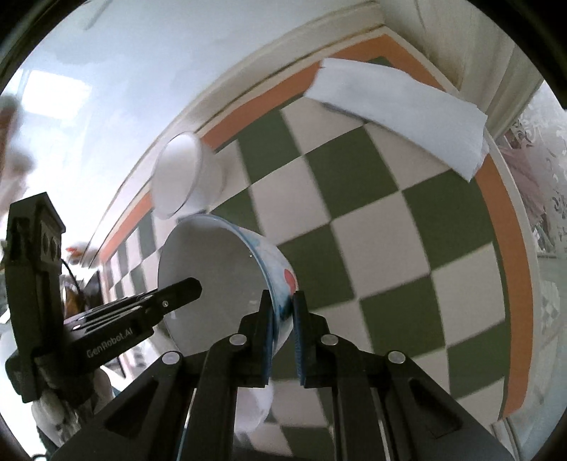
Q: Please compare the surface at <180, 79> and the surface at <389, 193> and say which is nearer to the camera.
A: surface at <389, 193>
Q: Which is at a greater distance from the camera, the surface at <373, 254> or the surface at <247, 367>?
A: surface at <373, 254>
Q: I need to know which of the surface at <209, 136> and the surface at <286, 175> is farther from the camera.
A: surface at <209, 136>
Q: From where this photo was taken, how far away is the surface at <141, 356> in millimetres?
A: 333
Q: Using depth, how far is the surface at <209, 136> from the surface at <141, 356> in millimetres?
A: 450
